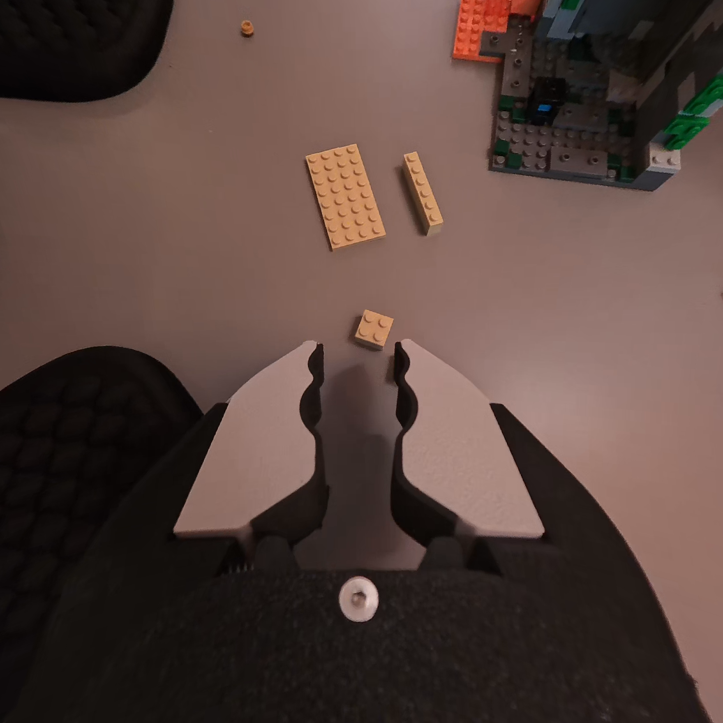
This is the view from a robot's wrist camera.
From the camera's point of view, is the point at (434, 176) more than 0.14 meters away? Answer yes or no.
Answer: yes
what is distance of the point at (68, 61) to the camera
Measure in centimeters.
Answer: approx. 20 centimeters
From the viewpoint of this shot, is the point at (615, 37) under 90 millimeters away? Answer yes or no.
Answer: no
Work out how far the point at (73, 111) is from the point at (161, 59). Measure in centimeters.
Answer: approx. 7 centimeters
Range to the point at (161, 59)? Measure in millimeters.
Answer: approx. 223 millimeters
